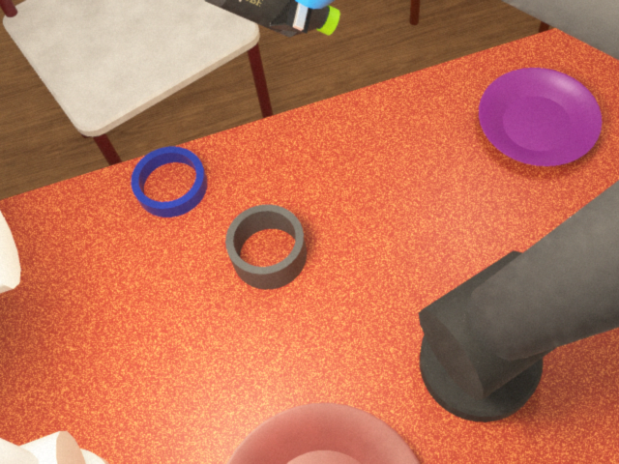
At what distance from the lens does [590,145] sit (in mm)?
915

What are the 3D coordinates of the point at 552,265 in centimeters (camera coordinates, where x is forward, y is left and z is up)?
(44.8, -15.7, -2.1)

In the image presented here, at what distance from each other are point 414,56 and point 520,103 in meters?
1.121

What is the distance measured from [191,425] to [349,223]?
1.029ft

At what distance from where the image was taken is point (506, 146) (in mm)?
933

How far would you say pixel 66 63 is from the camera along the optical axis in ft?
4.993

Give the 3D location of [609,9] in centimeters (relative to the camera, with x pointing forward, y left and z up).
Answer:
(30.3, -13.1, 9.8)

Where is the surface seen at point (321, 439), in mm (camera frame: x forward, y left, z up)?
(785, -14, -230)

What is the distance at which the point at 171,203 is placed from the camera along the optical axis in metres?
0.924

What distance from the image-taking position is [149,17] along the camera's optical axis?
1.564m

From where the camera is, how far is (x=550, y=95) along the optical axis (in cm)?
97.6

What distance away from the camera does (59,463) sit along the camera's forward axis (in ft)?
2.155

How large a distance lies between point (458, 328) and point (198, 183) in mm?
431

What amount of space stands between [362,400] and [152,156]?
0.428 meters

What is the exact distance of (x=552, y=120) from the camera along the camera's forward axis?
95.9cm

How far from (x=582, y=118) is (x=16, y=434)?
81.4 centimetres

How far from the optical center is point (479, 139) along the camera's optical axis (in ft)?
3.146
